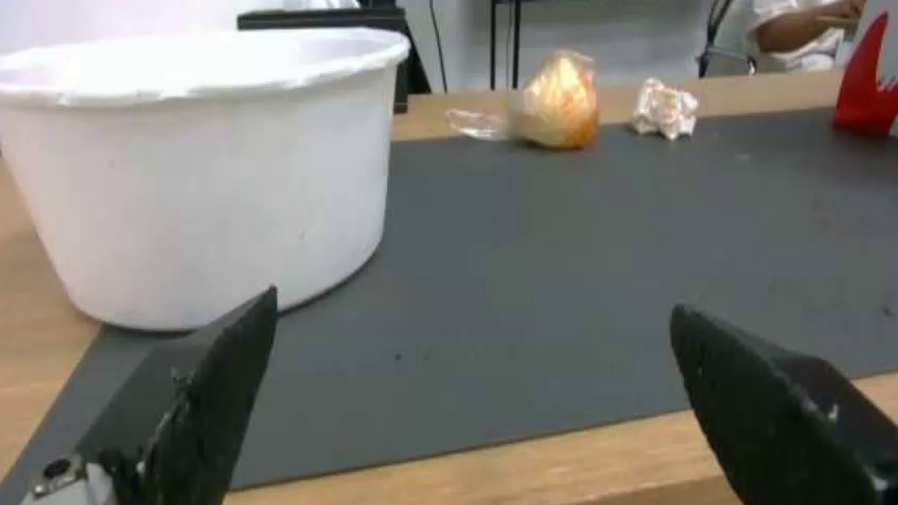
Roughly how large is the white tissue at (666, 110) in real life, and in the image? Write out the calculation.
Physical size ≈ 6.4 cm
Opposite edges: (636, 103), (696, 118)
Apparent size = √((696 - 636)² + (118 - 103)²) = 62 px
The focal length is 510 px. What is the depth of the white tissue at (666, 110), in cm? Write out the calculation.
Distance from the camera = focal length × physical size / apparent size = 510 × 6.4 / 62 = 52.6 cm
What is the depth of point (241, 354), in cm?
10.7
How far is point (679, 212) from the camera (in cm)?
35.9
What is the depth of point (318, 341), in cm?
24.2
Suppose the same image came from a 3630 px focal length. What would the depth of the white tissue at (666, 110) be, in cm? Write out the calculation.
Distance from the camera = focal length × physical size / apparent size = 3630 × 6.4 / 62 = 374.7 cm
